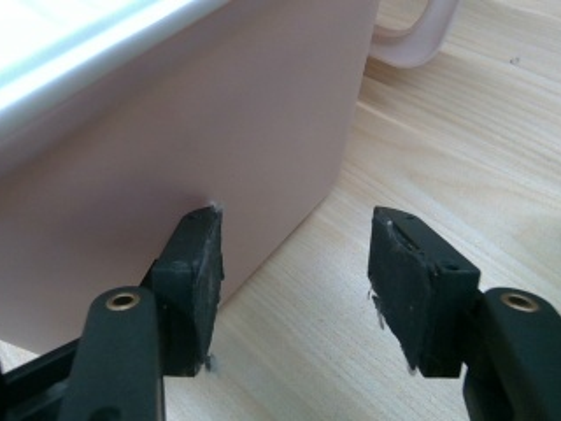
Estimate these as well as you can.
The distance between the lens and point (416, 60) is 21 cm.
Of point (67, 348) and point (390, 388), the more remote from the camera is point (390, 388).
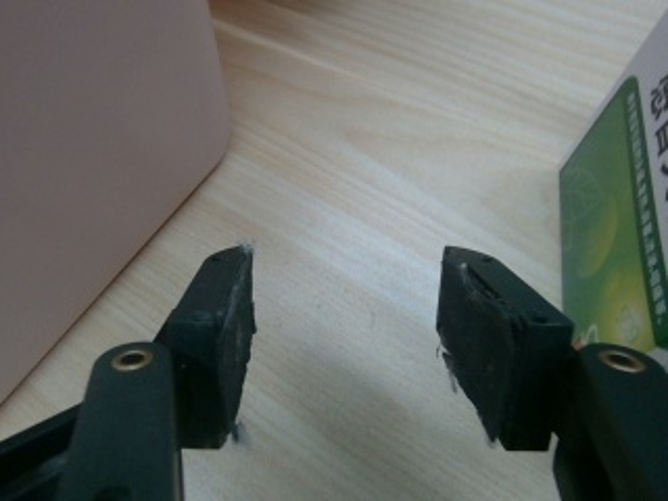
The distance between the lens and point (366, 324) is 14 cm.
Of point (213, 380) and point (535, 270), the more remote from the camera is point (535, 270).
